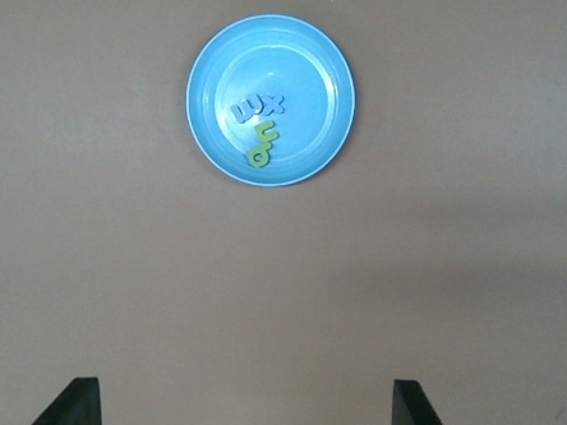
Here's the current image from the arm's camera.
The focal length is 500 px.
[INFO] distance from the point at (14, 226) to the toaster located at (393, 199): not visible
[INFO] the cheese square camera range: cheese square not found
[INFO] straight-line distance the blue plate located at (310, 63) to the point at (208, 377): 42 centimeters
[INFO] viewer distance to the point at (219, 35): 58 centimeters
